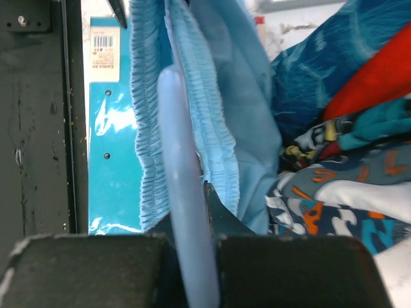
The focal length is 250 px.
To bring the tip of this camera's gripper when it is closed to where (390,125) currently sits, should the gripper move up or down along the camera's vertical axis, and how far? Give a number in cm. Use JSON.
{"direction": "up", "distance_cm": 3.8}

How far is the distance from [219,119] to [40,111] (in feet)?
0.99

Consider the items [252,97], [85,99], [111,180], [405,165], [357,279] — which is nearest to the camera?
[357,279]

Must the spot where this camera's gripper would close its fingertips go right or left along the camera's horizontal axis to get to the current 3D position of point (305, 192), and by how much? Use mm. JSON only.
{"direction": "right", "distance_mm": 73}

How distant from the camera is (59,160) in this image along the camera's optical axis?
0.36 metres

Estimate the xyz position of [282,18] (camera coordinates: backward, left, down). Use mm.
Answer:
(-397, -125, -218)

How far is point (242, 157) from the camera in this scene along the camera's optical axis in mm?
281

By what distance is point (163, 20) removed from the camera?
181mm

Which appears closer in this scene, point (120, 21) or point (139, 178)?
point (120, 21)

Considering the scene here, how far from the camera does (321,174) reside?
0.566ft

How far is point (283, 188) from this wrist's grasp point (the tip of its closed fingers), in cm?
8.2

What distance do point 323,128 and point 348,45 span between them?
7.3 centimetres

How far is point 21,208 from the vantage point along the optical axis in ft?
1.13

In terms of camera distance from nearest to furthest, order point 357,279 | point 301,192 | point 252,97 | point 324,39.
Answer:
point 357,279 → point 301,192 → point 324,39 → point 252,97

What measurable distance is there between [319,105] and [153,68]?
155 millimetres

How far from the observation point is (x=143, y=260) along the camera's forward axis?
3.3cm

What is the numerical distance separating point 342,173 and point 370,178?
18 millimetres

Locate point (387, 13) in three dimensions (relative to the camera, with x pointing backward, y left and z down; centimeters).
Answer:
(-14.7, -10.8, -8.3)

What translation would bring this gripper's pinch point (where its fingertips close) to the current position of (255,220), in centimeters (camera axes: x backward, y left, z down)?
(-13.9, -6.1, 5.5)

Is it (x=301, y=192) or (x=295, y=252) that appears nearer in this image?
(x=295, y=252)

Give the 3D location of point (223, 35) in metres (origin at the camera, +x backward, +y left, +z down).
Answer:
(-0.267, -0.020, -0.128)

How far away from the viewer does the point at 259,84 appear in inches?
12.13

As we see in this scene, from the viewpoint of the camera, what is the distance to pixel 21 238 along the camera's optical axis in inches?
13.50

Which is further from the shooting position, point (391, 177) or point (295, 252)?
point (391, 177)

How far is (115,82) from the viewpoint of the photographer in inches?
13.56

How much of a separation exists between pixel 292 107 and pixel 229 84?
2.99 inches

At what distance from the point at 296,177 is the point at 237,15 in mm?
199
